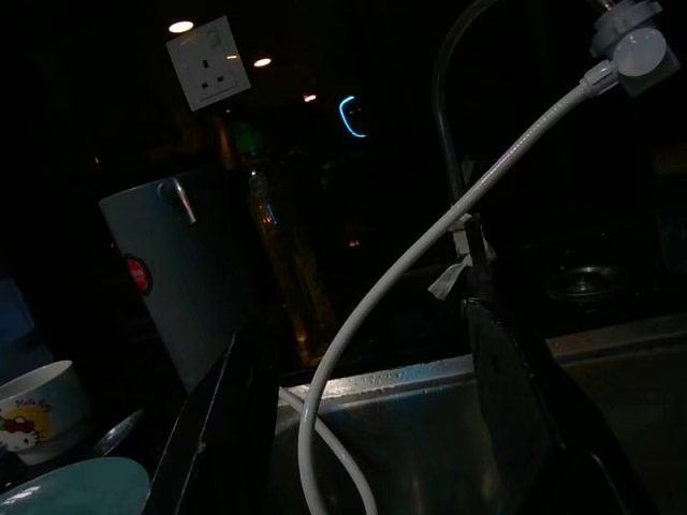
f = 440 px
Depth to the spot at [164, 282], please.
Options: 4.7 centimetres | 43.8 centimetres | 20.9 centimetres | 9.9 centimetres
43.8 centimetres
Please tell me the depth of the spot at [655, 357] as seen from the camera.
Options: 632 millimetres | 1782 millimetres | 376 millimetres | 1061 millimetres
376 millimetres
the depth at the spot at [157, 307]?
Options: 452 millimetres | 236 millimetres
452 millimetres
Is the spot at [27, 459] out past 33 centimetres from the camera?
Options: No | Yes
Yes
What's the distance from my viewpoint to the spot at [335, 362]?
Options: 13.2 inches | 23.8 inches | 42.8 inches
13.2 inches
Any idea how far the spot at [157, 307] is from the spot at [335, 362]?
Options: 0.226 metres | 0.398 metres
0.226 metres
